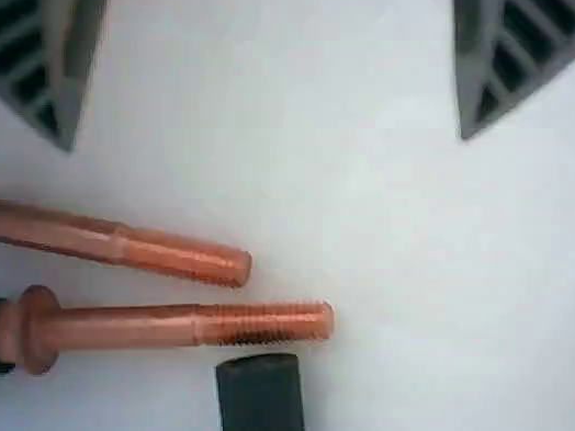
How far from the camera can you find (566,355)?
23.5 centimetres

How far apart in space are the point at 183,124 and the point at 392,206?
0.350 ft

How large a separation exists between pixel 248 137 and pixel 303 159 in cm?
2.8

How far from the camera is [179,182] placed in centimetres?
22.9

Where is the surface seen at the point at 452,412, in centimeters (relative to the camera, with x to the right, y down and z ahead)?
(7.7, 9.2, 23.0)

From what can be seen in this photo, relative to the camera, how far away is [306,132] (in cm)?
24.0

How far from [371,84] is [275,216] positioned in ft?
0.264

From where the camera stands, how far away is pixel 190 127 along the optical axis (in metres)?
0.233

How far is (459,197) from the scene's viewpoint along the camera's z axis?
243 millimetres

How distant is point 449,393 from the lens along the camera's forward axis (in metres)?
0.231

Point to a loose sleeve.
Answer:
[262, 424]

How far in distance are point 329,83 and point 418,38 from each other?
0.162ft

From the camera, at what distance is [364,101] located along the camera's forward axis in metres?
0.245

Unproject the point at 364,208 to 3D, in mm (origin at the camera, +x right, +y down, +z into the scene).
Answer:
(37, -3, 240)

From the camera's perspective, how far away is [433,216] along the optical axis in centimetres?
24.2
